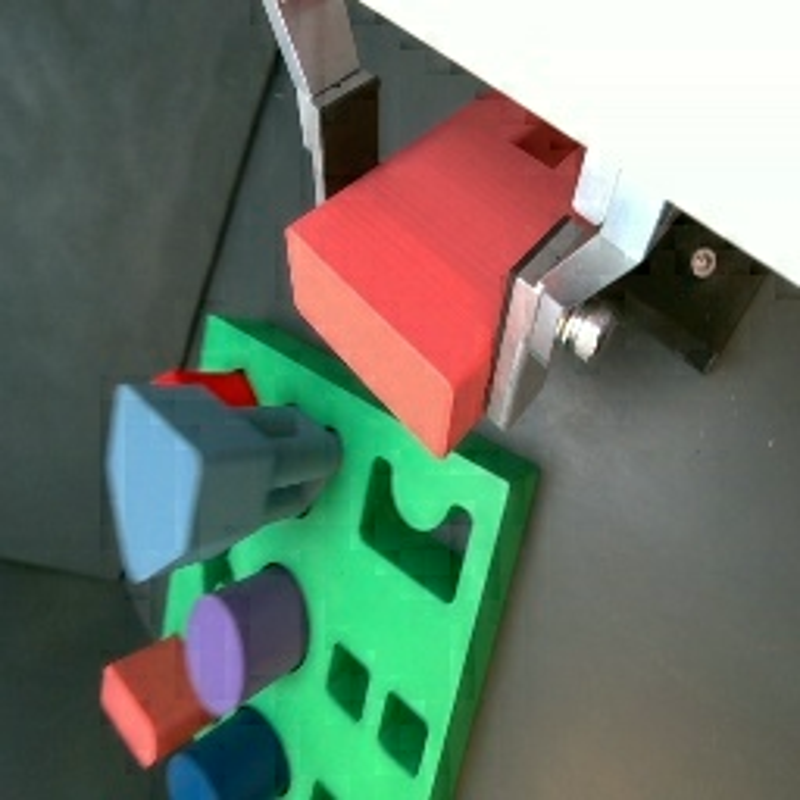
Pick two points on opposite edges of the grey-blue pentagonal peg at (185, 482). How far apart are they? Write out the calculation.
Real size ≈ 10.6 cm
Endpoints: (110, 482), (323, 482)
Size in pixels = 323 − 110 = 213 px
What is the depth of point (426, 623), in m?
0.25
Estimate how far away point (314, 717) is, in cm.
29.7
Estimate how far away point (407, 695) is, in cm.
26.0
